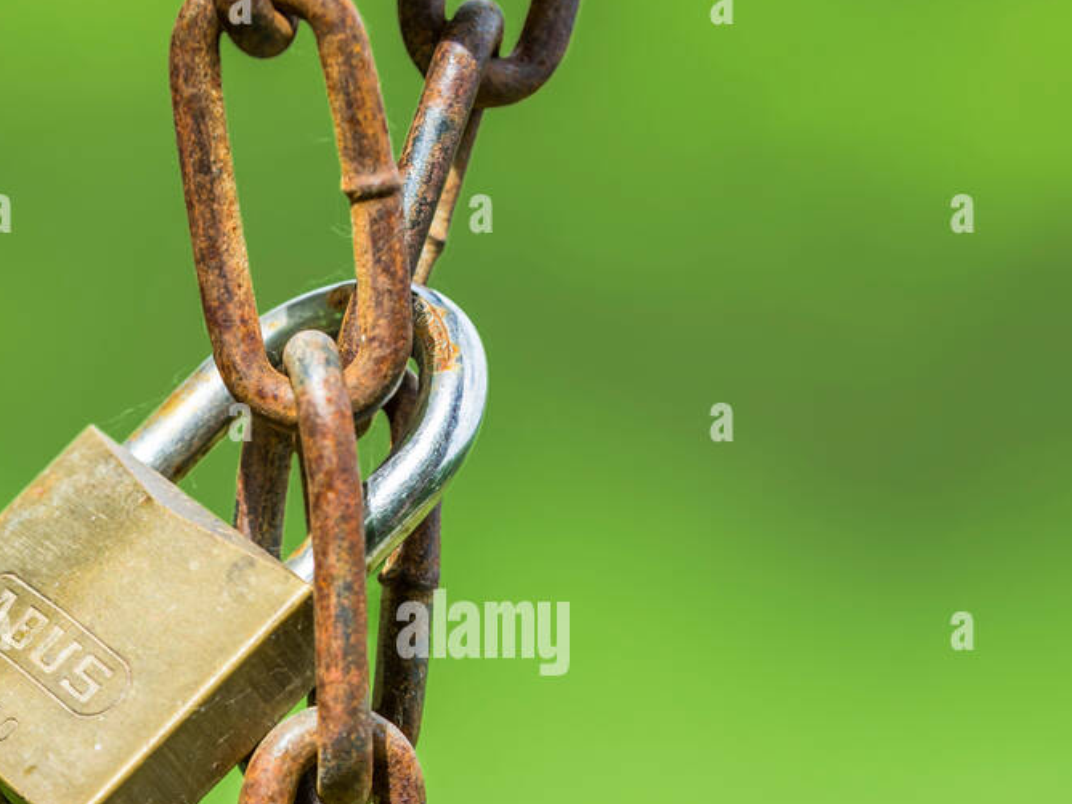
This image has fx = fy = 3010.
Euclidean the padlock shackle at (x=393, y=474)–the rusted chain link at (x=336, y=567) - 3.2 cm
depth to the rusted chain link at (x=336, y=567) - 28.4 cm
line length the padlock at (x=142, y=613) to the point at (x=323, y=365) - 3.9 cm
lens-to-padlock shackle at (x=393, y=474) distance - 31.4 cm
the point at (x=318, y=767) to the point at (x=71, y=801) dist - 3.0 cm
